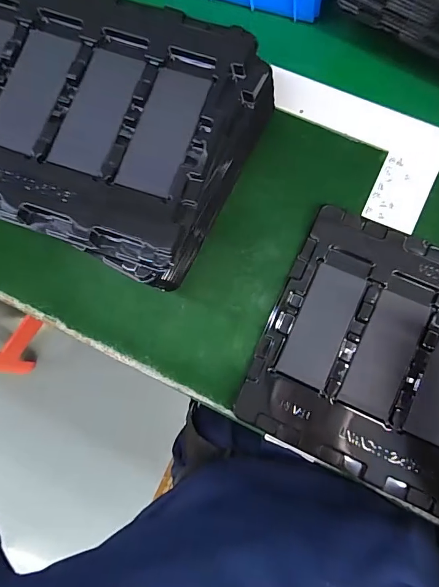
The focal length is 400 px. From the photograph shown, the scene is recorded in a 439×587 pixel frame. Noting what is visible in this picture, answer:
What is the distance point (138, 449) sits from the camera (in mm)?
1165

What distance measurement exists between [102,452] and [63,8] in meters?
1.037

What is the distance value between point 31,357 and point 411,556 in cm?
119.9

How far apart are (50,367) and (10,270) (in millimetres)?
738

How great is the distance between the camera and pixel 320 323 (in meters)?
0.370

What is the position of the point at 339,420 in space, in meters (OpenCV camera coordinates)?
(0.111, 0.113, 0.358)

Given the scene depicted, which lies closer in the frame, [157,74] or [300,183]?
[157,74]

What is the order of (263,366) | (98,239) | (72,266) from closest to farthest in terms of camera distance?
(98,239) < (263,366) < (72,266)

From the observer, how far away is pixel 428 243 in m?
0.356

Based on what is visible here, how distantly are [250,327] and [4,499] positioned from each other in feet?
2.904

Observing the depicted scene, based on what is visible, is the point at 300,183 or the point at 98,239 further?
the point at 300,183

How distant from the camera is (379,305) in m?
0.358

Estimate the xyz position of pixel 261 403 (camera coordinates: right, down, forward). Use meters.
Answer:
(0.042, 0.099, 0.372)

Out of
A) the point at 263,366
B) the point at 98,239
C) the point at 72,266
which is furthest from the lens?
the point at 72,266

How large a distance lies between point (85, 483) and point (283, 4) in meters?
1.112

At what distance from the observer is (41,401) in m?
1.089

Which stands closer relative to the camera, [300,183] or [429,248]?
[429,248]

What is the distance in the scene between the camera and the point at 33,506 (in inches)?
39.81

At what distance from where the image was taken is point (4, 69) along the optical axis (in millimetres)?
369

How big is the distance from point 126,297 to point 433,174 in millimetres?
326

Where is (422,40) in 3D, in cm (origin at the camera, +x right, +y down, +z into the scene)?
(17.7, -22.0, 32.2)

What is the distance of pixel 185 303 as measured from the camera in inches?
16.10

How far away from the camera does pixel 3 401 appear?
103.0 centimetres
